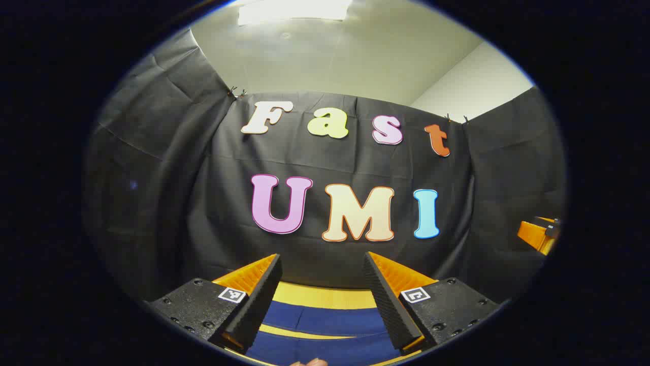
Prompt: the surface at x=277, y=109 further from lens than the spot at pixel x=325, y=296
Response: yes

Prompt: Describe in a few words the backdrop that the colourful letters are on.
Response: A black cloth backdrop

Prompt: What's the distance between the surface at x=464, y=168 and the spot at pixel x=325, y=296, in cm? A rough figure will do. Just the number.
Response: 113

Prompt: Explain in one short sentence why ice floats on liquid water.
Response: Ice floats because it is less dense than liquid water.

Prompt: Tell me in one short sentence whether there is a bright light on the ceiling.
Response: Yes, there is a bright light on the ceiling.

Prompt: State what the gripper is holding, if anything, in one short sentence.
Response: The gripper isn't holding anything.

